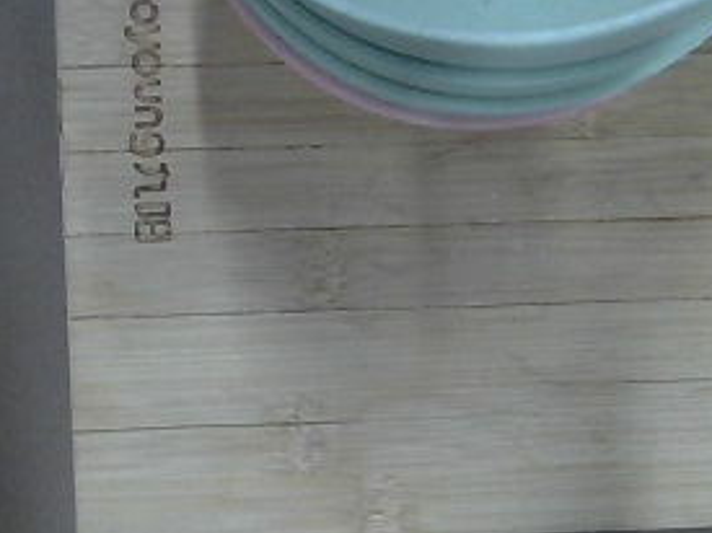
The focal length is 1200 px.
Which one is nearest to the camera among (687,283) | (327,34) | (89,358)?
(327,34)

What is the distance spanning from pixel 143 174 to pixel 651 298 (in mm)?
141

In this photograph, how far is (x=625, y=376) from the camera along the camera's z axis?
1.092ft

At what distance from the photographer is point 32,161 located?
12.80 inches

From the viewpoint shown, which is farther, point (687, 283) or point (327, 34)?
point (687, 283)

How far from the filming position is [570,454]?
33.0 centimetres

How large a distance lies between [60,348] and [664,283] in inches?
6.53

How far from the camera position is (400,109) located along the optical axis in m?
0.26

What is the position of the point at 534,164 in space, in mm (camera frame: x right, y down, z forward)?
(48, -27, 331)

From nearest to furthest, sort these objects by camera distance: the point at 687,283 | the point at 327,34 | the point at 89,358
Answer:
the point at 327,34, the point at 89,358, the point at 687,283

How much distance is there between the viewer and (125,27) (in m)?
0.32

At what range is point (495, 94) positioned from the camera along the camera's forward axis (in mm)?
241

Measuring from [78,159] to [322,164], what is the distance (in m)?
0.07

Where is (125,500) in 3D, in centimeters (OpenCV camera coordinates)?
(-6.2, 6.3, 31.5)

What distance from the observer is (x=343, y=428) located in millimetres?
322

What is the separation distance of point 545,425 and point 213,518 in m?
0.09

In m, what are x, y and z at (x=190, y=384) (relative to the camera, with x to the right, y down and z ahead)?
(-0.044, 0.032, 0.317)

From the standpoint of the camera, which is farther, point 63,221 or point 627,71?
point 63,221

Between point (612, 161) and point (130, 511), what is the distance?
0.16 meters

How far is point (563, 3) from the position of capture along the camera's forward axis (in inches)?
10.29

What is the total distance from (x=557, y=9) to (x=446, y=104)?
3.4cm

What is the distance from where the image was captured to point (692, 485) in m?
0.34

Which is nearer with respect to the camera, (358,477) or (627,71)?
(627,71)
